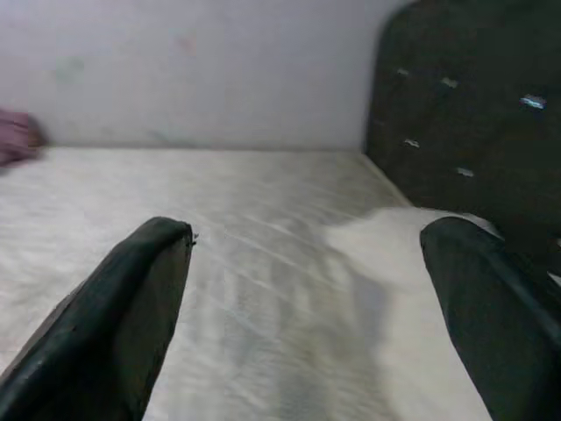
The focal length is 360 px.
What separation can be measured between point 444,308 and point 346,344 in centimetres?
51.8

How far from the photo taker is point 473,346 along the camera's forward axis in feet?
0.267

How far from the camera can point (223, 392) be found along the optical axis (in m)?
0.483

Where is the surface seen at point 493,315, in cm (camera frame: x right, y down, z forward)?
(4.4, 2.2, 7.3)

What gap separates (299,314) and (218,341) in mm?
146

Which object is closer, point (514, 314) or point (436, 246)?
point (514, 314)

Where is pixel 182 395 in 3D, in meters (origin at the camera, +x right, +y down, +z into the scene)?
(-0.133, 0.251, 0.476)

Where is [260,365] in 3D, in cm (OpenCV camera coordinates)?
(-3.1, 23.3, 52.6)

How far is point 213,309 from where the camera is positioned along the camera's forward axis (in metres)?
0.625

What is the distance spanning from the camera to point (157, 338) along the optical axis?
79 millimetres

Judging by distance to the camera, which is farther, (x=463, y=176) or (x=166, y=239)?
(x=463, y=176)

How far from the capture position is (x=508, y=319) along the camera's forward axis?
0.226ft

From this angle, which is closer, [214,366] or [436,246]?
[436,246]

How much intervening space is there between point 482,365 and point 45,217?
102.4cm

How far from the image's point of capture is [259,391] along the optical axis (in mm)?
488

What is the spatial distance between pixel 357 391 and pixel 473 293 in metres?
0.485

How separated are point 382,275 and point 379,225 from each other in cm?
14.2

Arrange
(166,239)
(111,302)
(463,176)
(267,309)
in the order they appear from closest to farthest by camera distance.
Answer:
(111,302), (166,239), (267,309), (463,176)

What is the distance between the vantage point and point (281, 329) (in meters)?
0.592

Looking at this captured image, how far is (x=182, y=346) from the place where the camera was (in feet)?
1.802

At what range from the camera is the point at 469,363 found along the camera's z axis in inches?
3.29

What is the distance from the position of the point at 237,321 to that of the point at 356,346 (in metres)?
0.197

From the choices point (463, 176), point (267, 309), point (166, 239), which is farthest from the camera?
point (463, 176)
